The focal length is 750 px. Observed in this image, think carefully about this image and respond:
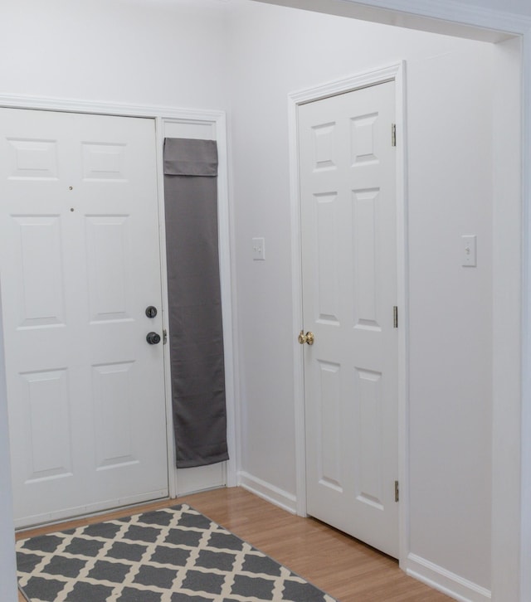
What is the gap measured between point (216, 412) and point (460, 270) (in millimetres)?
1844

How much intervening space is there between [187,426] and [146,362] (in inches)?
16.6

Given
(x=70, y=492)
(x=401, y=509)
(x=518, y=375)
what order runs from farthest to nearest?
(x=70, y=492) > (x=401, y=509) > (x=518, y=375)

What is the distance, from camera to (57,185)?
367 centimetres

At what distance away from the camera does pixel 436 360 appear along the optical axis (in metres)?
2.90

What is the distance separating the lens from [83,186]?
3.74 m

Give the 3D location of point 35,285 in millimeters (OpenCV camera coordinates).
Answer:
(-1116, -74, 3645)

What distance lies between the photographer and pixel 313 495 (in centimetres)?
369

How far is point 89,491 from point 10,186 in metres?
1.57

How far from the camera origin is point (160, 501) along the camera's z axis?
4039 millimetres

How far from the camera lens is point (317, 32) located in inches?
134

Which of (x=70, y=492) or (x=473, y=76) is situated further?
(x=70, y=492)

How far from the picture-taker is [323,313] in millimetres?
3521

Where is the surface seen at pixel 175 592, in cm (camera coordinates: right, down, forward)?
(-36, 115, 297)

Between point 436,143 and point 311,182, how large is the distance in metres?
0.81

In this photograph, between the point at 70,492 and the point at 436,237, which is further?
the point at 70,492

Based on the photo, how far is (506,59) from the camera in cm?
241

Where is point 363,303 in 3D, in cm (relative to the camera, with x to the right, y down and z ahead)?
(43, 1, 327)

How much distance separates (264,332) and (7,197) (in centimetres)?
144

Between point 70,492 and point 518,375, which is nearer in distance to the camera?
point 518,375

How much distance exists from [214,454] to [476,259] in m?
2.05

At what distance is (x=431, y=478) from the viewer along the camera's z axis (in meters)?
2.96

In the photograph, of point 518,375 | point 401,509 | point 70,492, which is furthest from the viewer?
point 70,492
